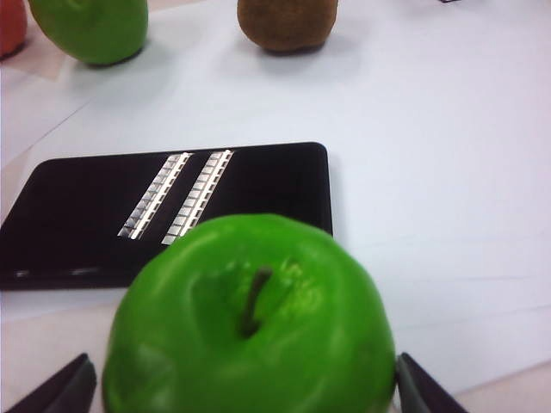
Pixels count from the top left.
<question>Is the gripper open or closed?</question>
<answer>Open, around the green apple</answer>
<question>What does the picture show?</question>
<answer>A shiny green apple sits close to the camera between dark gripper fingers, with a flat black object bearing two silver strips behind it and other fruit-like items at the back of a white surface.</answer>
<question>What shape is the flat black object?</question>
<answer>Rectangular with rounded corners</answer>
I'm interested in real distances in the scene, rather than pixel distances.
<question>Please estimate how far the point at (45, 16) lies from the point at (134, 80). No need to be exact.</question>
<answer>70 mm</answer>
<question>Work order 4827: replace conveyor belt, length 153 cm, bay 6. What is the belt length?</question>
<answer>153 cm</answer>
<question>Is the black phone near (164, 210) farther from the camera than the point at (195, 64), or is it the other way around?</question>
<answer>the point at (195, 64)</answer>
